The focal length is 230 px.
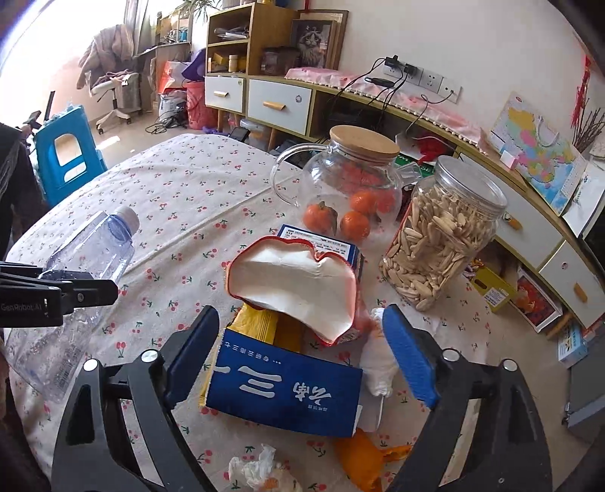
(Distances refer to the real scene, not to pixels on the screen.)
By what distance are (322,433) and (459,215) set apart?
0.663 feet

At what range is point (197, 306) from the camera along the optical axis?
0.212 meters

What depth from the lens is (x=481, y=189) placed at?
0.160 m

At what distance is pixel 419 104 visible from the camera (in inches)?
22.70

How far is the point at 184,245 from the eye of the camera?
256mm

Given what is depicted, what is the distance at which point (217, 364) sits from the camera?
12.6cm

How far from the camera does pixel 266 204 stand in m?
0.326

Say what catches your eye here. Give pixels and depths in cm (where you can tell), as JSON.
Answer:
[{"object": "open red snack bag", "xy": [295, 288], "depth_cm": 14.6}, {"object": "blue carton", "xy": [287, 386], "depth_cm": 13.1}, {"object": "tissue scrap", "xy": [257, 469]}, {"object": "blue stool", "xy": [68, 159]}, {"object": "blue box", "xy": [321, 242], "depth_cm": 26.4}, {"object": "crumpled white tissue", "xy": [378, 360], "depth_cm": 16.3}]

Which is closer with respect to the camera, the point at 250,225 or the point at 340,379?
the point at 340,379

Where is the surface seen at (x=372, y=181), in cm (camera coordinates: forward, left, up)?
(24.3, -7.7, 7.2)

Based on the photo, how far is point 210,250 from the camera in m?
0.263

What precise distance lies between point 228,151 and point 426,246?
402 mm

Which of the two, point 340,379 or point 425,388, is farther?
point 340,379

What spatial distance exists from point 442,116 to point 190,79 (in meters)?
1.492

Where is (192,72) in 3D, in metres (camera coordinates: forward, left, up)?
(1.066, 0.714, 1.125)

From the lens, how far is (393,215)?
0.266m

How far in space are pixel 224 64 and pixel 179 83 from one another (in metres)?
0.749
